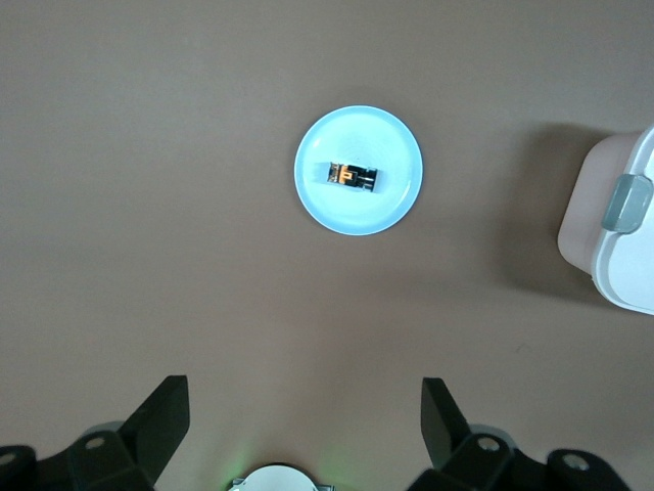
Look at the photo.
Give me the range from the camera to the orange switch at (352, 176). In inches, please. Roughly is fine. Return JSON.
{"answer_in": 22}
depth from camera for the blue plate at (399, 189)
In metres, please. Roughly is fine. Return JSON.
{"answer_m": 0.59}
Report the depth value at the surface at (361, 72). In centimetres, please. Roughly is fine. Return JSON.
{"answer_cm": 56}
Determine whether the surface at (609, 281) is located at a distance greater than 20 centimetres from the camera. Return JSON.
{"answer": true}
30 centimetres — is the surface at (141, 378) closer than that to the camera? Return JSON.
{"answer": false}
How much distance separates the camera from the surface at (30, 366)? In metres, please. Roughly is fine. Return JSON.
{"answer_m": 0.68}
